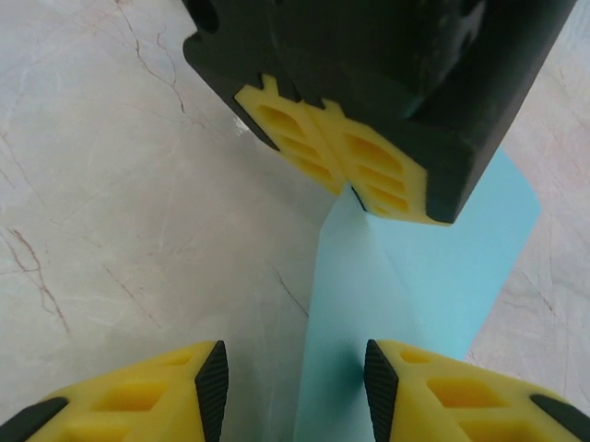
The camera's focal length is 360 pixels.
### Need to know if the point at x=557, y=84 is further from the camera than the point at x=377, y=234.
[a] No [b] Yes
b

### what is distance of the point at x=293, y=230 to the camera
[a] 228 mm [b] 134 mm
b

### For this image, is the point at x=169, y=249 less than 300 mm away from the camera?
[a] No [b] Yes
b

### What is the distance between the point at x=352, y=359 and the point at x=557, y=84, measured point to point?
[a] 274 mm [b] 64 mm [c] 132 mm [d] 568 mm
a

### How far into the scene is the point at x=319, y=422, counting from the camera?
[a] 24 mm [b] 109 mm [c] 11 mm [d] 51 mm
b

### what is distance between the point at x=293, y=230 and the point at x=377, y=234
[a] 62 mm [b] 31 mm
b

### Depth to the point at x=186, y=153, please.
[a] 127 mm [b] 239 mm
a

